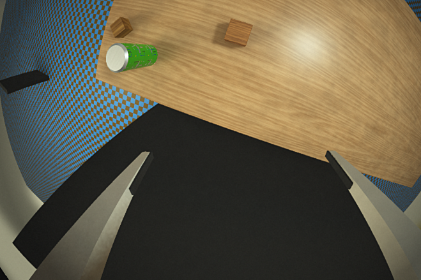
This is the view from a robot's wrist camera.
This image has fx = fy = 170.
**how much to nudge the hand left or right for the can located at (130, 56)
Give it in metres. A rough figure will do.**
Left by 0.17 m

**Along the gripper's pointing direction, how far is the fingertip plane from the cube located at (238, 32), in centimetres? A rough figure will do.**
Approximately 27 cm

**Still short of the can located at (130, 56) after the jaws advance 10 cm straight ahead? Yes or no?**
Yes

